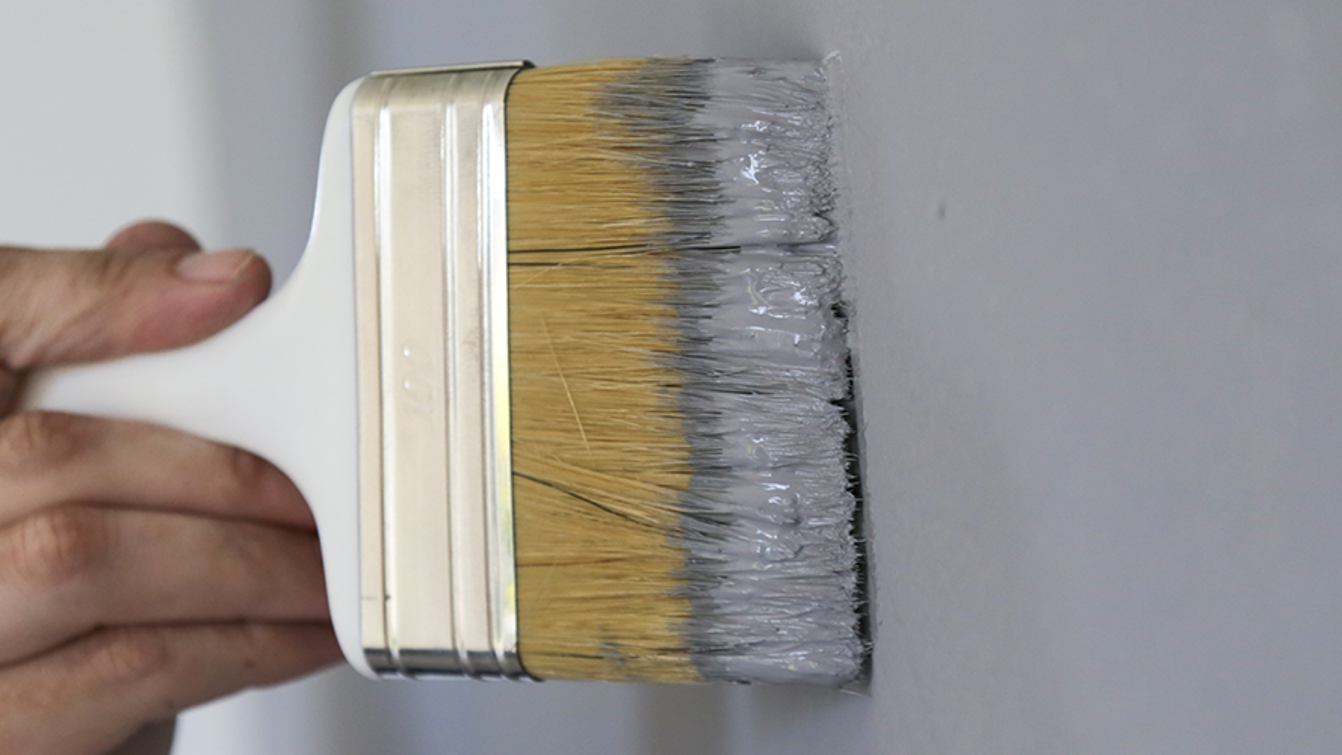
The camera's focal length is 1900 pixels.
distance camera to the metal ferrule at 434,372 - 0.310 m
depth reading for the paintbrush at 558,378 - 0.305 m
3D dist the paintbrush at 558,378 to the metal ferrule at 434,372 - 0.021 m
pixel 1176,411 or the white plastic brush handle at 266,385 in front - Pixel 1176,411
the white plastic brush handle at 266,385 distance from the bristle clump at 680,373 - 0.076 m
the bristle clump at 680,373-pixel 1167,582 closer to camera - Pixel 1167,582
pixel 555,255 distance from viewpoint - 0.305 m
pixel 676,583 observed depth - 0.303 m
